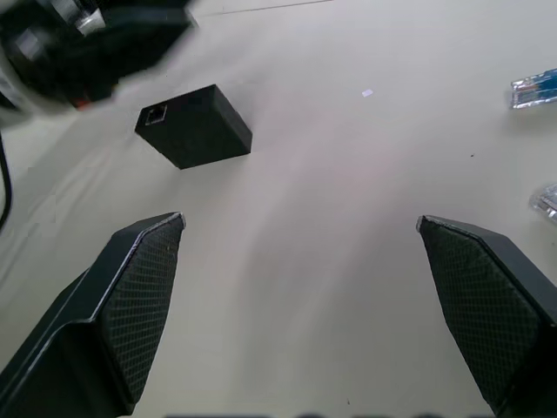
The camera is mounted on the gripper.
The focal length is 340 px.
Query: Give me the width of the box, please.
Result: 5.8 centimetres.
Query: What is the true 3D distance from the plug to the box?
Result: 16.4 centimetres.
Query: Find the distance between the plug and the camera.
Result: 14.1 centimetres.
